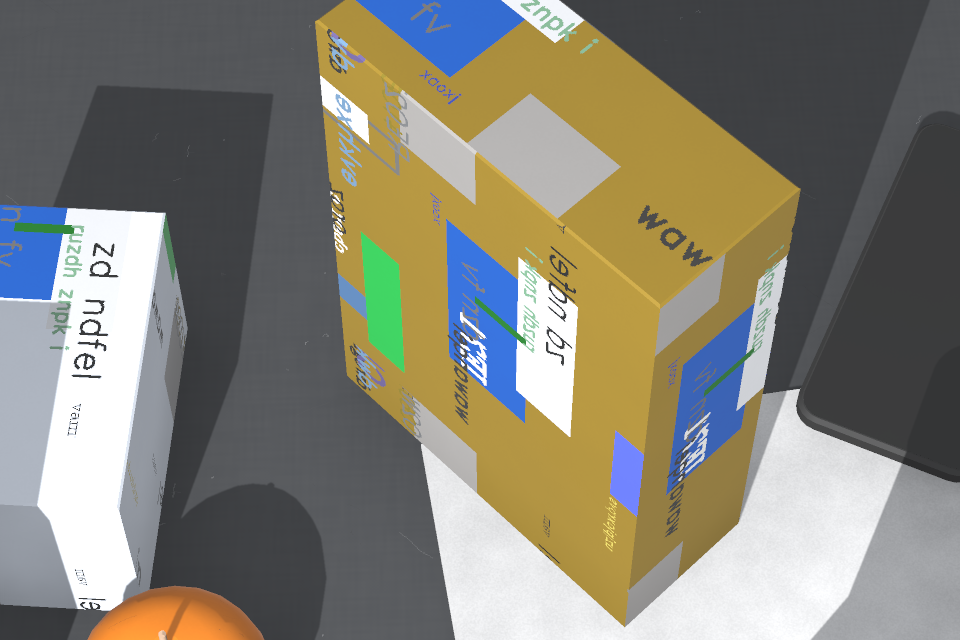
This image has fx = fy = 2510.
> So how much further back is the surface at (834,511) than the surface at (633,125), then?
Around 17.1 cm, I think.
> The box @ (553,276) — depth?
Its depth is about 75.1 cm.
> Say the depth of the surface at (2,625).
Around 89.3 cm.
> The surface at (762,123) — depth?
About 101.1 cm from the camera.
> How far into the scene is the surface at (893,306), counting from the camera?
Maybe 95.2 cm.
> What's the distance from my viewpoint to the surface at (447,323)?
Roughly 83.7 cm from the viewpoint.
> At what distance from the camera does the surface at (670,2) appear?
Close to 104.4 cm.
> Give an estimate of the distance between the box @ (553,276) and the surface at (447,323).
Looks like 9.3 cm.
